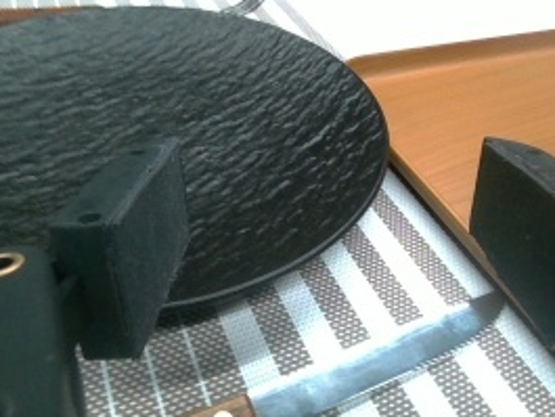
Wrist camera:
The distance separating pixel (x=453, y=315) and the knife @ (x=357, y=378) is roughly 5.2 cm.
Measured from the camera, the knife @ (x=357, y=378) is 16.7 cm away.
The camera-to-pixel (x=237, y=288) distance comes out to 17.2 cm.
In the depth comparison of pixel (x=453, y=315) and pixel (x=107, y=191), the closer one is pixel (x=107, y=191).
